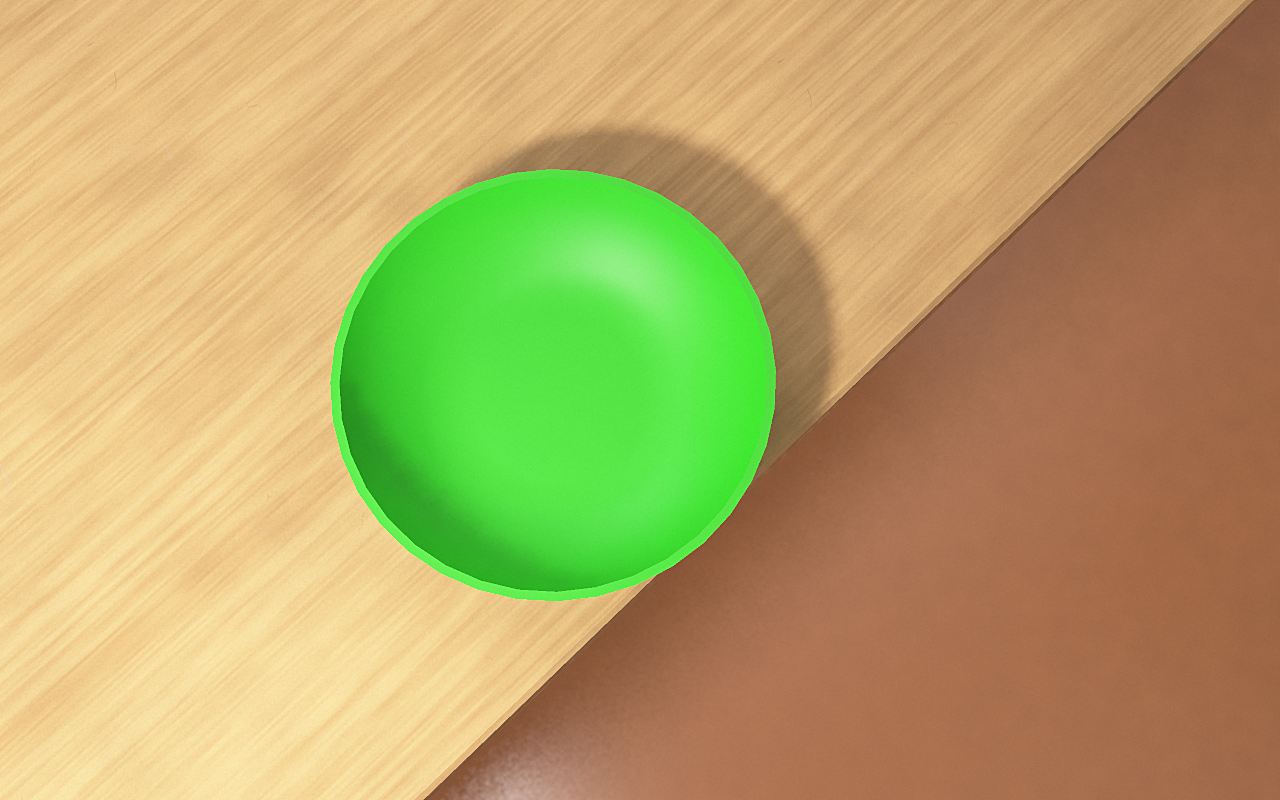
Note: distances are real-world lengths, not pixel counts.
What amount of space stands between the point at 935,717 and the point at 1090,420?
343 mm

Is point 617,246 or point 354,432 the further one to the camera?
point 617,246

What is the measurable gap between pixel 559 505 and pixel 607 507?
1.7cm

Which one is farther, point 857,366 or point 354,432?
point 857,366

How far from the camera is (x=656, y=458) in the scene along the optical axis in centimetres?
43.9

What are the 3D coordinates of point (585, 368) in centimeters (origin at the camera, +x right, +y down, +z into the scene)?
(-1.9, -1.1, 44.7)

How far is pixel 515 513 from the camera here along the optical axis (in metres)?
0.433

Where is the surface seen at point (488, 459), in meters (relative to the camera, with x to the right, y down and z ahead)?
(-0.052, 0.021, 0.439)

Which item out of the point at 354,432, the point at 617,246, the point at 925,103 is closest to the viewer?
the point at 354,432

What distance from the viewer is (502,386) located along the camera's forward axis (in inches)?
17.52

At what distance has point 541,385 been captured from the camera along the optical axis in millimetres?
445

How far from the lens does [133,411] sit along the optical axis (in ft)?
1.462

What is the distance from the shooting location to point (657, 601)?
4.119ft

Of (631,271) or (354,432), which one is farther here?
(631,271)

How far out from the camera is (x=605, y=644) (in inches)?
49.03

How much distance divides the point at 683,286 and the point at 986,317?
95.0cm

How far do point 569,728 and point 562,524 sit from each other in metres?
0.843

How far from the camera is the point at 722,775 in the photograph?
1.218 meters

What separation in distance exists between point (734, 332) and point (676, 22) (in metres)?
0.131

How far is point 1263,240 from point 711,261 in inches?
44.20

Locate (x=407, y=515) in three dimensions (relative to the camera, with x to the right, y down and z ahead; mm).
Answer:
(-76, 38, 415)

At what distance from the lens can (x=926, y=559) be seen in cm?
126.8

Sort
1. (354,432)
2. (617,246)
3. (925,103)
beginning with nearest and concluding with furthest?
(354,432) < (617,246) < (925,103)
